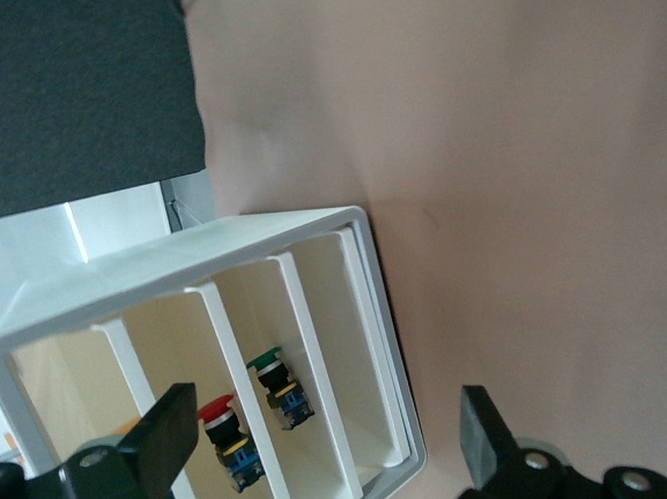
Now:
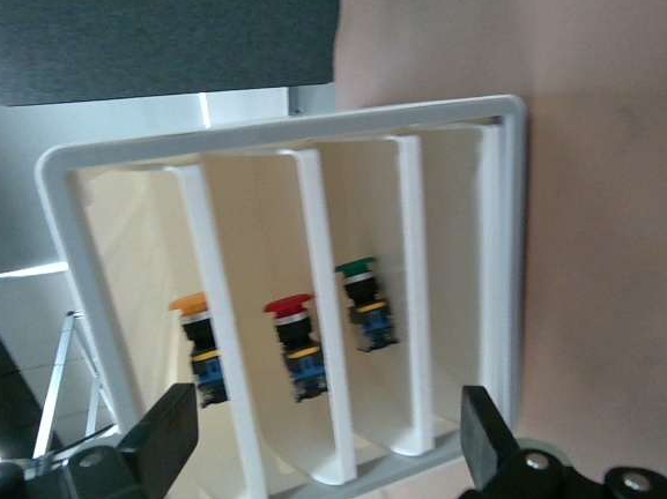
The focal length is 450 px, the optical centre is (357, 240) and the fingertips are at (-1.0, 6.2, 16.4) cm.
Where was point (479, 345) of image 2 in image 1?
[379, 397]
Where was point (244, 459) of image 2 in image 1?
out of view
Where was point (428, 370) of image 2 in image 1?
[343, 430]
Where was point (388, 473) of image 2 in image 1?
out of view
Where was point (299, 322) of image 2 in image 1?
[227, 421]
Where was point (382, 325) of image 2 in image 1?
[297, 402]
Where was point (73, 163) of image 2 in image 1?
[9, 345]
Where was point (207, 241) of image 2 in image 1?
[137, 377]
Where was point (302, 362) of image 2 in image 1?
[236, 455]
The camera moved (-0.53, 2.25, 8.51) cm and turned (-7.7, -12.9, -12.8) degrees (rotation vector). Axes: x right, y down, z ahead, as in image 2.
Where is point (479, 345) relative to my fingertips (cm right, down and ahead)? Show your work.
In image 1: (379, 397)
Lens distortion: small
Without the rotation = (379, 397) rotated by (7.7, 12.9, 12.8) degrees = (451, 348)
Shift in x = 451 - 479 = -28 px
Pixels from centre = 451 - 357 = 94 px
Depth = (focal length * move right - pixels from centre * move ahead) / shift = (450 * (-0.53) - 94 * 8.51) / (-28) = (-238.5 - 799.94) / (-28) = -1038.44 / (-28) = 37.1 cm
Right of the camera = (x - centre x) * depth / focal length = (479 - 357) * 37.1 / 450 = 10.1 cm
Down from the camera = (y - centre y) * depth / focal length = (345 - 240) * 37.1 / 450 = 8.7 cm
From the fingertips = (right, down, depth) - fingertips = (10.1, 8.7, 37.1) - (-1.0, 6.2, 16.4) = (11.1, 2.5, 20.7) cm
Would closing now pinch that exact spot? no
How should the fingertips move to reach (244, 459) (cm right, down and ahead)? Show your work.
In image 1: out of view, so can't triangulate
Depth by eye ~ 28.8 cm
Right of the camera ~ -7.3 cm
Down from the camera ~ 14.2 cm
From the fingertips = (right, down, depth) - fingertips = (-7.3, 14.2, 28.8) - (-1.0, 6.2, 16.4) = (-6.3, 8.0, 12.4) cm
Would closing now pinch that exact spot? no
